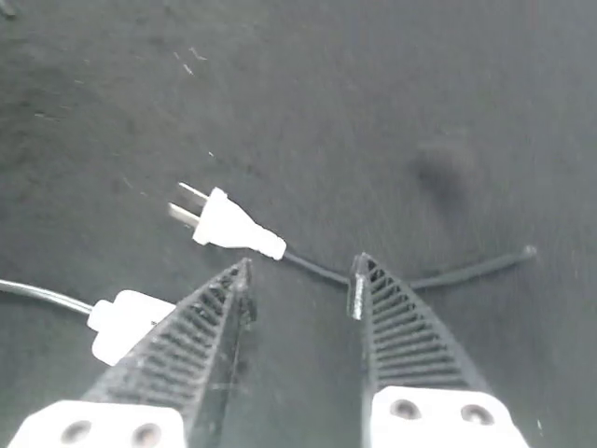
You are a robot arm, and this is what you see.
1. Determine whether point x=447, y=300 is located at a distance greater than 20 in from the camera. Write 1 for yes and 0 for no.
0
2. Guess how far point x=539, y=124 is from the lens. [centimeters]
23.7 cm
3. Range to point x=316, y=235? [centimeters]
20.3 cm
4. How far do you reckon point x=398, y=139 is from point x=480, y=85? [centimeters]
6.1 cm
